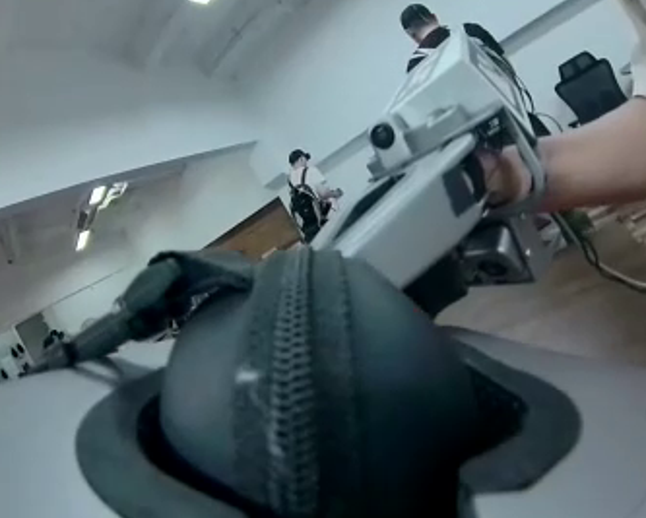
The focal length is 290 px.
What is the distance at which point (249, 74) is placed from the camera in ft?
10.293

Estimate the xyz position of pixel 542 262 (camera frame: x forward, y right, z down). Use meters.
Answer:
(0.172, 0.147, 0.009)

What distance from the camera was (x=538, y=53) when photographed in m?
1.844

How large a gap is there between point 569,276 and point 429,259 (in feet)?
1.853

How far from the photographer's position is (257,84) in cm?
316.2

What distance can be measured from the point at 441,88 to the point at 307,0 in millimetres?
3478

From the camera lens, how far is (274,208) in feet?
13.947

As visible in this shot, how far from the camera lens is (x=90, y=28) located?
1.679 metres

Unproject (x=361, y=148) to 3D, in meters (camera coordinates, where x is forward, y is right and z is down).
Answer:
(3.126, 0.442, -1.243)

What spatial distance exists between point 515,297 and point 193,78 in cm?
367.5

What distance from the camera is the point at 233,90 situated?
327.1cm

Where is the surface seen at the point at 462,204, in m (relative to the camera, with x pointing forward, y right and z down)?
(0.121, 0.062, -0.022)

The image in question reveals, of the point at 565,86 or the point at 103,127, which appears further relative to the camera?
the point at 103,127

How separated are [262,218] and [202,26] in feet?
9.177

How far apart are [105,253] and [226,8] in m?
4.957

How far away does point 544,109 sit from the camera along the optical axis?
2089 millimetres

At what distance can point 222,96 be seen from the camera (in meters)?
3.097

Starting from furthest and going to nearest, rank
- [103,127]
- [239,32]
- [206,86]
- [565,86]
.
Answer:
1. [206,86]
2. [239,32]
3. [103,127]
4. [565,86]

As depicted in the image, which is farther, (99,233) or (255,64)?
(99,233)

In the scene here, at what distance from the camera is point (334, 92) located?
281.9 centimetres

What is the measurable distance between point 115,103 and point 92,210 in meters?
2.641

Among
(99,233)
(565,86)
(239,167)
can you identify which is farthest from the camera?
(99,233)

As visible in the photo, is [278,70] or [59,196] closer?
[59,196]
